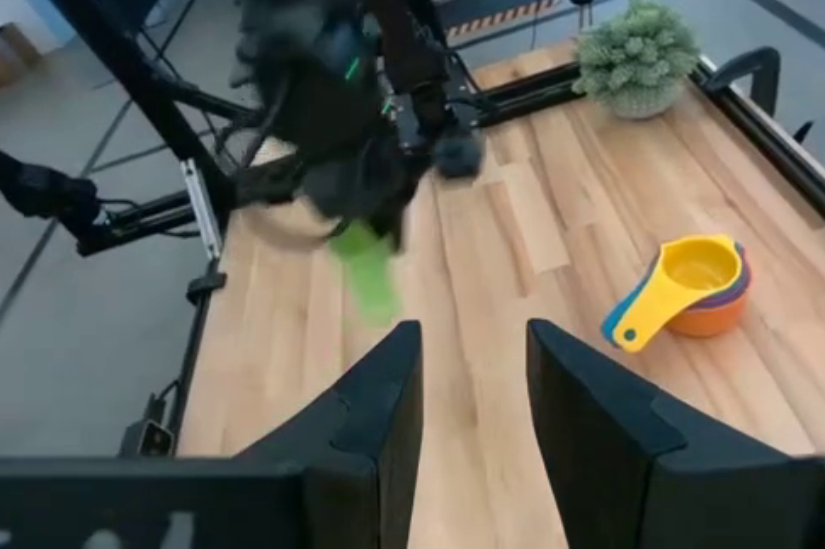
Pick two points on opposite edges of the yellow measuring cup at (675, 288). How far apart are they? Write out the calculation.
Actual span ≈ 11.7 cm
Opposite edges: (611, 311), (743, 265)
Apparent span = √((743 − 611)² + (311 − 265)²) = 140 px
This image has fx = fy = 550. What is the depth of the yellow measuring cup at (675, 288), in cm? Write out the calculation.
Distance = focal length × actual span / apparent span = 550 × 11.7 / 140 = 46.0 cm
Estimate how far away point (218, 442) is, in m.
0.589
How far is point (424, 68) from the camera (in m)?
0.765
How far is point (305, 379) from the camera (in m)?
0.613
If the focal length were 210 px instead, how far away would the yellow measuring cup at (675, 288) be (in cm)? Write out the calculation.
Distance = focal length × actual span / apparent span = 210 × 11.7 / 140 = 17.6 cm
